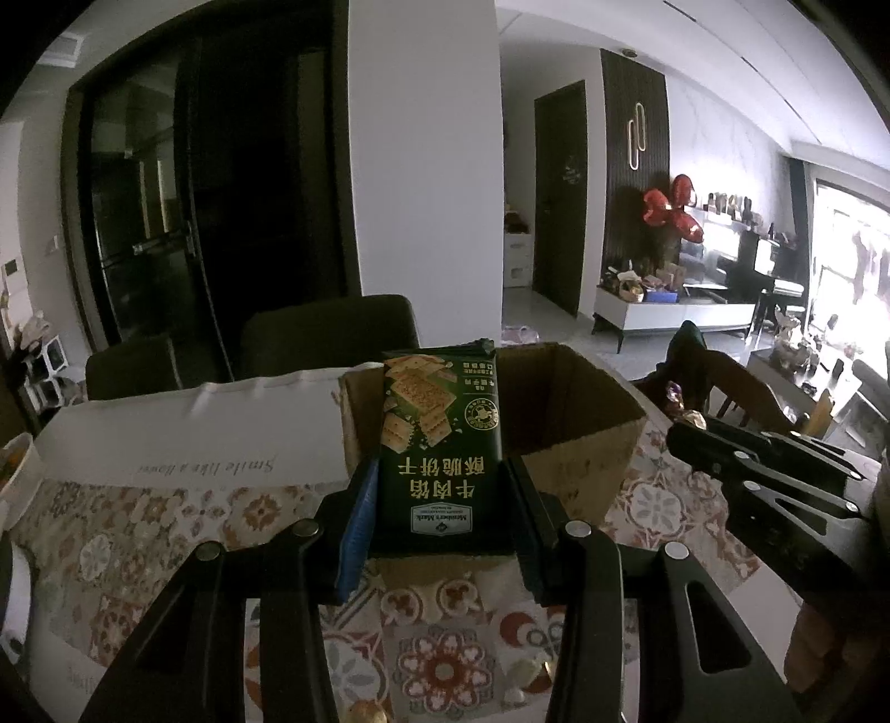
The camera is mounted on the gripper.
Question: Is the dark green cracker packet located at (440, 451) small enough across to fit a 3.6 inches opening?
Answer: yes

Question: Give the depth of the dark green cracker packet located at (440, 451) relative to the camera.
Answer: Approximately 4.6 inches.

